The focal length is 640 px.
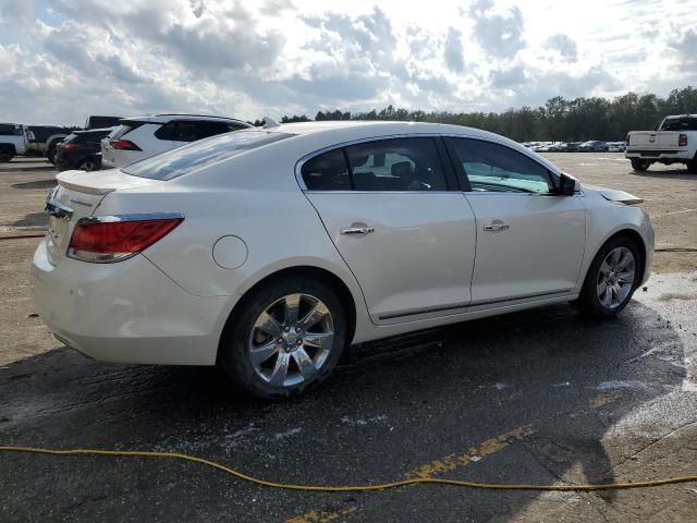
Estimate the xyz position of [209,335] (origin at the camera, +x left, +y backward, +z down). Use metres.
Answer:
(0.73, -3.32, 0.38)

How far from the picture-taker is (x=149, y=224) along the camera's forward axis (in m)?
3.18

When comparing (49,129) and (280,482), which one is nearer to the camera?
(280,482)

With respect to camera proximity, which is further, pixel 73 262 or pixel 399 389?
pixel 399 389

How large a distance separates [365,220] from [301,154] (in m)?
0.55

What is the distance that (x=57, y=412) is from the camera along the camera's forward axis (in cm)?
355

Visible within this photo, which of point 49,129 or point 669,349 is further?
point 49,129

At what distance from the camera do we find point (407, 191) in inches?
160

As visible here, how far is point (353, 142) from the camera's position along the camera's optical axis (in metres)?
3.97

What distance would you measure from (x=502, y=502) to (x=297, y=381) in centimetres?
139

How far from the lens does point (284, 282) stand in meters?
3.52

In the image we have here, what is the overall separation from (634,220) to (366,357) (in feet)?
8.71

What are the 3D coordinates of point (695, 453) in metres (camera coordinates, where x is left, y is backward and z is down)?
(-1.76, -3.23, 0.98)

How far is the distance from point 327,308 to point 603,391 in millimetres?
1822

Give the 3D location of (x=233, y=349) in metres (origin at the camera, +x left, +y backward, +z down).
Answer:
(0.62, -3.43, 0.47)

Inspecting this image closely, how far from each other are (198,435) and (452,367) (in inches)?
71.7

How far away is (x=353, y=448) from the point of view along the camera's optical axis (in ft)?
10.5

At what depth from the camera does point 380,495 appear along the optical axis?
2.81 m

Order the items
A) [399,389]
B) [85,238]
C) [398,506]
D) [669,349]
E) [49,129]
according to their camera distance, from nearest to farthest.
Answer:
[398,506], [85,238], [399,389], [669,349], [49,129]

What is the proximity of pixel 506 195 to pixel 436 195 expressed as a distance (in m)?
0.67

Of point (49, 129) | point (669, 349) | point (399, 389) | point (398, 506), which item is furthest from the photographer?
point (49, 129)

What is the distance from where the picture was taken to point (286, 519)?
8.62ft

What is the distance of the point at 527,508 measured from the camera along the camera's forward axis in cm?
275
